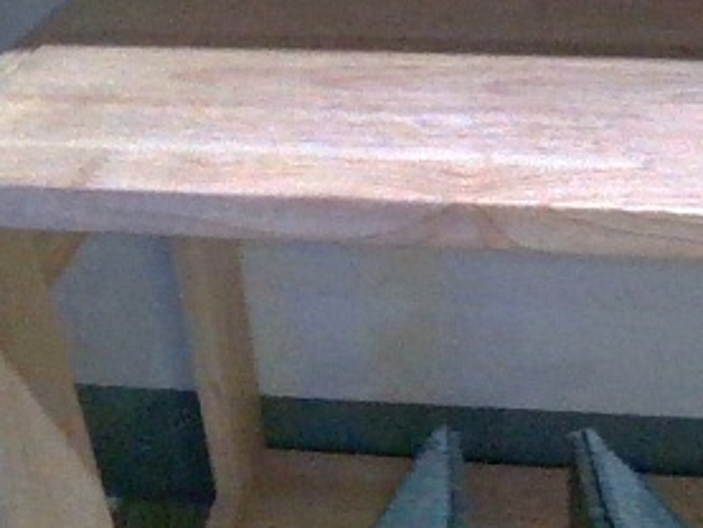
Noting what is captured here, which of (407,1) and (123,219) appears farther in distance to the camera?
(407,1)

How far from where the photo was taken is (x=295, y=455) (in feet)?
2.604

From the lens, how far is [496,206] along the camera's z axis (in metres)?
0.290

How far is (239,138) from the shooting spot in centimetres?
33.4

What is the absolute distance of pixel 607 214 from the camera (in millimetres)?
284

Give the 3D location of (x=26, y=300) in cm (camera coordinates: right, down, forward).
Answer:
(-12.7, 1.4, 40.6)

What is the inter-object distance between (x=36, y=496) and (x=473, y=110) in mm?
244

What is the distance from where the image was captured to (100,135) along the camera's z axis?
0.341 meters

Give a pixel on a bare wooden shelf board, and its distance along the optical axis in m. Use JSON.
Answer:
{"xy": [577, 156], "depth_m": 0.310}

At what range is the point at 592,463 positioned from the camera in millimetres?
92

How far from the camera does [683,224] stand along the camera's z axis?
0.281 m

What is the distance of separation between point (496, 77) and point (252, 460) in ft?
1.581

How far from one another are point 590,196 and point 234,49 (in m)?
0.175

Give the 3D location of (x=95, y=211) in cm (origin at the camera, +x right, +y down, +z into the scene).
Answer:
(-7.8, -1.6, 31.7)

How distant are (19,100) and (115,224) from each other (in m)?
0.084

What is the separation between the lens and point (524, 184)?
29.8 cm
